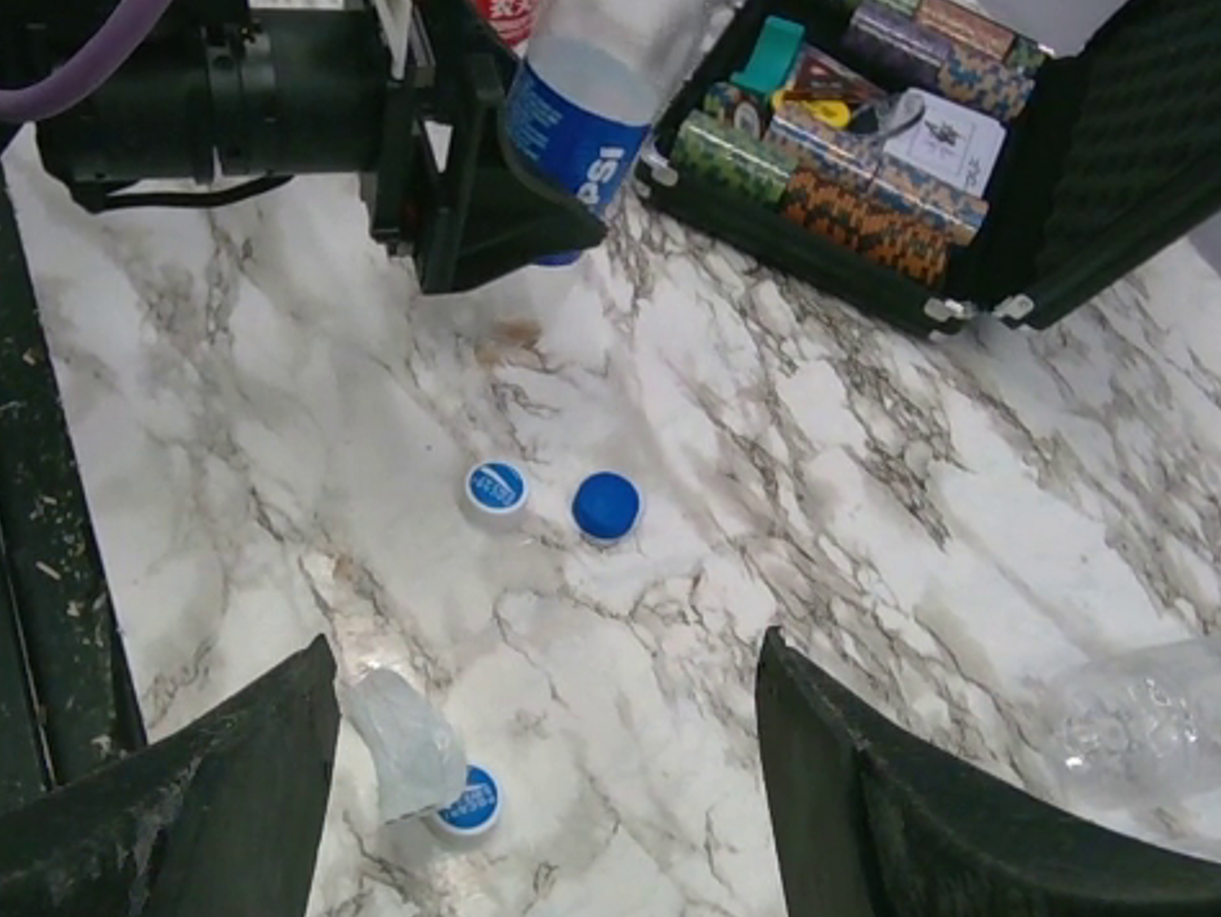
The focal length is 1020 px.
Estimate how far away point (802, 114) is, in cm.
59.0
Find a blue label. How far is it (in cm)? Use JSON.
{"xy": [583, 148], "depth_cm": 39.7}
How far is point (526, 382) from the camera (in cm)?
50.8
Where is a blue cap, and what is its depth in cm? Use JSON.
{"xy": [606, 501], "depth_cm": 46.7}
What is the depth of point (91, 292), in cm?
48.2
